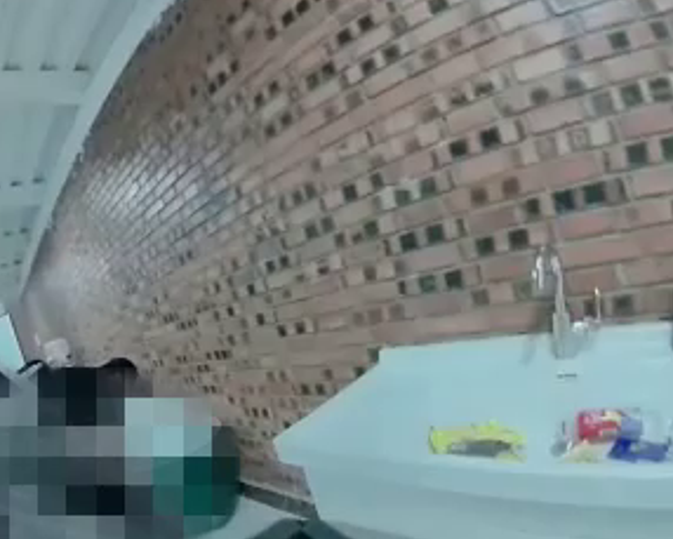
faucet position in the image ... <554, 304>
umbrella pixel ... umbrella not visible
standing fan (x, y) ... not visible
